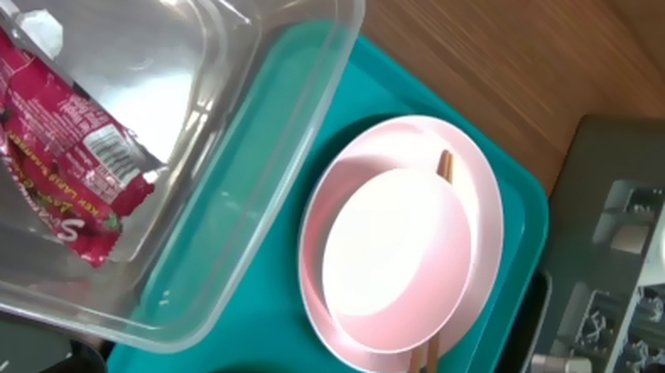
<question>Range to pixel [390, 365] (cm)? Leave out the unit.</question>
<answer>39.0</answer>
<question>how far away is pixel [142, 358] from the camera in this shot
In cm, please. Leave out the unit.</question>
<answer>31.9</answer>
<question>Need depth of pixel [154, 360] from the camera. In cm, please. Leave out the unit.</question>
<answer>32.3</answer>
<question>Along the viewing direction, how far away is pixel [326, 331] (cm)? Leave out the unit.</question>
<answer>36.1</answer>
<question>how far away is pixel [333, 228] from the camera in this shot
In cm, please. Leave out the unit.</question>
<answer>34.6</answer>
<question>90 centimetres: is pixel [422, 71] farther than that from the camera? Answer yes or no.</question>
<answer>No.</answer>
